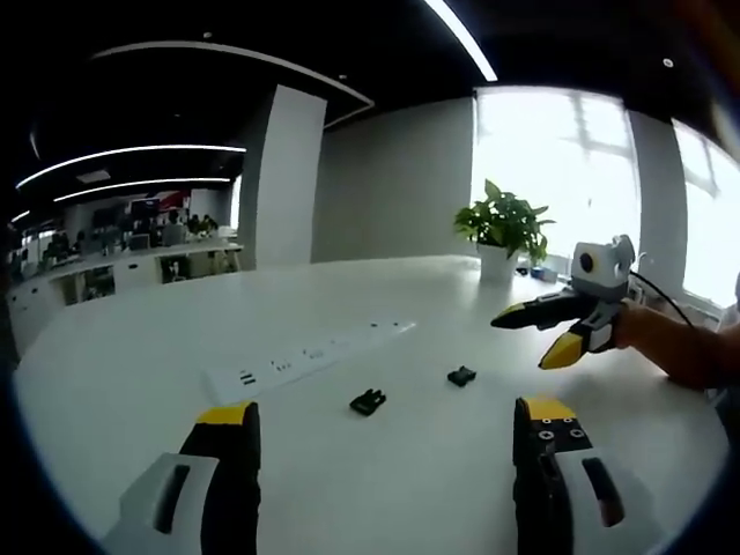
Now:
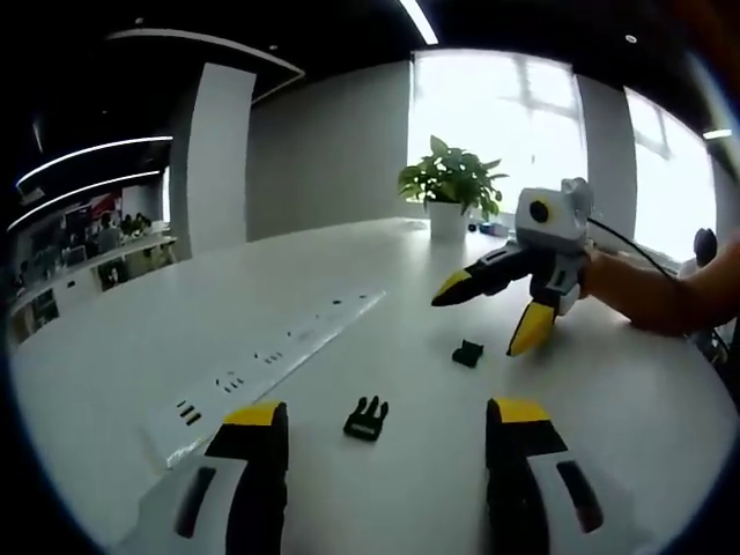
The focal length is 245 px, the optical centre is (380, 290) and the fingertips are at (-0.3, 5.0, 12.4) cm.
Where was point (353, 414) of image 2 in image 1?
[360, 397]
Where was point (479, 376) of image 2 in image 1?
[468, 393]
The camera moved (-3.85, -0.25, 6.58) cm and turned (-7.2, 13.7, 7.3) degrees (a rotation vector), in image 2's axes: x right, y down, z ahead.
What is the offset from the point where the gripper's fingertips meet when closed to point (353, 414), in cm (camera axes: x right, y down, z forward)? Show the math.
Same point in image 1: (360, 397)
Lens distortion: small
With the camera's turn undone = (360, 397) rotated by (7.2, -13.7, -7.3) degrees = (313, 371)
Parallax in y = 371 - 414 = -43 px
Pixels from centre = 371 - 290 = 81 px
Depth = (focal length · move down - pixels from centre · move ahead) / parallax = (245 · (-0.25) - 81 · 6.58) / (-43) = (-61.25 - 532.98) / (-43) = -594.23 / (-43) = 13.8 cm
Right of the camera ≈ -1.7 cm
Down from the camera ≈ 7.7 cm
From the fingertips = (right, down, depth) - fingertips = (-1.7, 7.7, 13.8) - (-0.3, 5.0, 12.4) = (-1.4, 2.7, 1.4) cm
Is that point where the fingertips would close? no
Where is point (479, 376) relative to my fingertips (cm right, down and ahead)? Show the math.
Same point in image 1: (468, 393)
Lens distortion: significant, but it mostly cancels in the depth
With the camera's turn undone = (468, 393) rotated by (7.2, -13.7, -7.3) degrees = (413, 347)
Parallax in x = 413 - 479 = -66 px
Pixels from centre = 413 - 380 = 33 px
Depth = (focal length · move right - pixels from centre · move ahead) / parallax = (245 · (-3.85) - 33 · 6.58) / (-66) = (-943.25 - 217.14) / (-66) = -1160.39 / (-66) = 17.6 cm
Right of the camera ≈ 7.9 cm
Down from the camera ≈ 6.9 cm
From the fingertips = (right, down, depth) - fingertips = (7.9, 6.9, 17.6) - (-0.3, 5.0, 12.4) = (8.2, 1.9, 5.2) cm
Is that point where the fingertips would close? no
